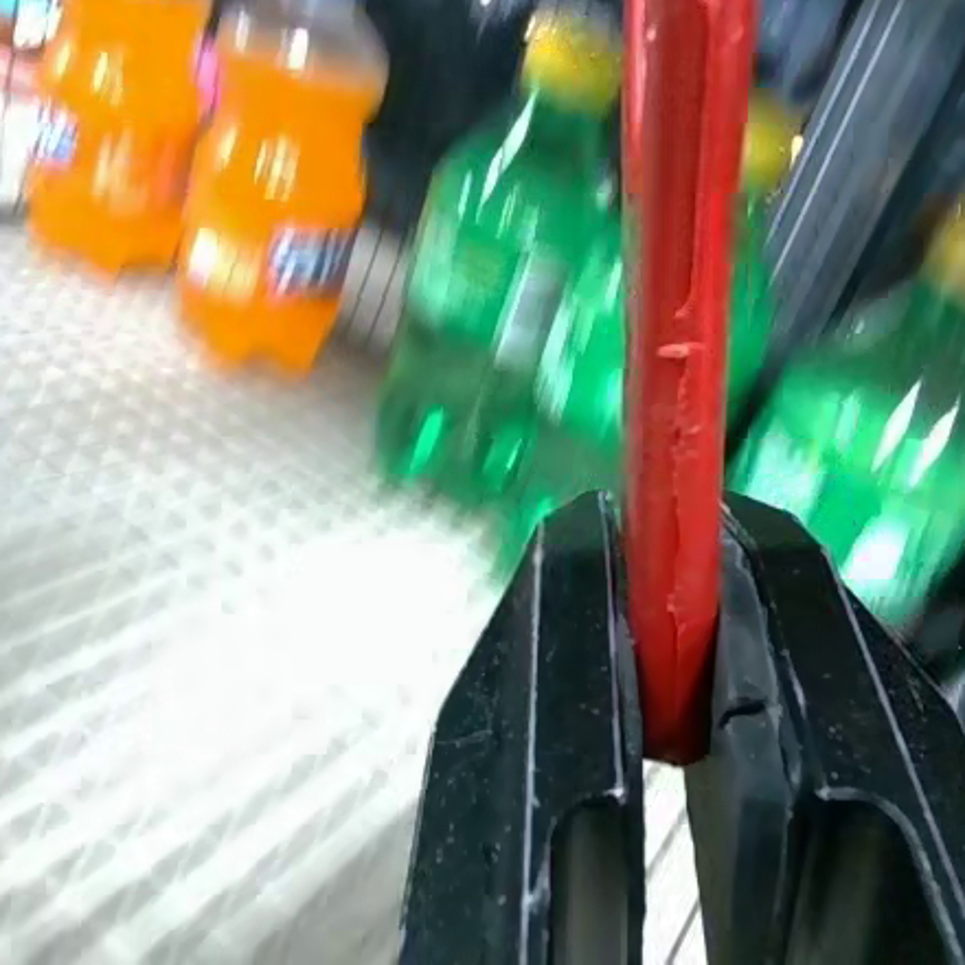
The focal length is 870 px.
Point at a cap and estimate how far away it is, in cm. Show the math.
Location: (569, 53)
Opposite edges: (565, 101), (582, 15)
Apparent size = √((582 − 565)² + (101 − 15)²) = 88 px
True size ≈ 2.4 cm
Distance from the camera = focal length × true size / apparent size = 870 × 2.4 / 88 = 23.7 cm
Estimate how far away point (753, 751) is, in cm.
6.1
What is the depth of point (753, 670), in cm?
6.6
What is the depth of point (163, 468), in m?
0.267
